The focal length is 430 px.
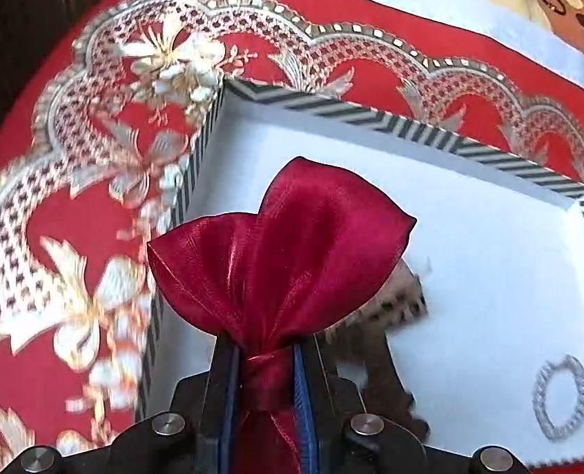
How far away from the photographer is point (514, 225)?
311mm

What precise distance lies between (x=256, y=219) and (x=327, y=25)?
0.29 metres

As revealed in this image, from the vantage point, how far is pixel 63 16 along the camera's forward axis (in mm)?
473

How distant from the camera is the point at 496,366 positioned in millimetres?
245

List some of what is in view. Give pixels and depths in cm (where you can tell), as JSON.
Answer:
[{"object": "white tray", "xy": [414, 136], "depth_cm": 29.9}, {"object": "dark red bow", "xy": [283, 247], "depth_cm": 11.2}, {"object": "silver ring", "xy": [562, 397]}]

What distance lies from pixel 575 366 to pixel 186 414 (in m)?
0.30

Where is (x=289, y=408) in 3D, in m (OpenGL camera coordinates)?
(0.000, -0.044, -0.102)

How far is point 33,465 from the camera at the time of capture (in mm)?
61

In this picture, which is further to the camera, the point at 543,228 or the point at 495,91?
the point at 495,91

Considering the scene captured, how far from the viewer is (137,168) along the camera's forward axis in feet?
0.86

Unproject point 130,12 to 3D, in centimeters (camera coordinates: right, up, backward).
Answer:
(-14.0, 20.1, -32.2)

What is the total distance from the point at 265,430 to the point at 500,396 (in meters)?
0.20

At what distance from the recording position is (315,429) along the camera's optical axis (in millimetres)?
79

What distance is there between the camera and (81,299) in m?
0.21

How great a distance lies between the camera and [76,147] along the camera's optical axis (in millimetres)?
260

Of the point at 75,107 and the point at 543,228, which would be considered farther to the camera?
the point at 543,228

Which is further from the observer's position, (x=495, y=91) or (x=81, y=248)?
(x=495, y=91)

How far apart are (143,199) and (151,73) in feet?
0.40
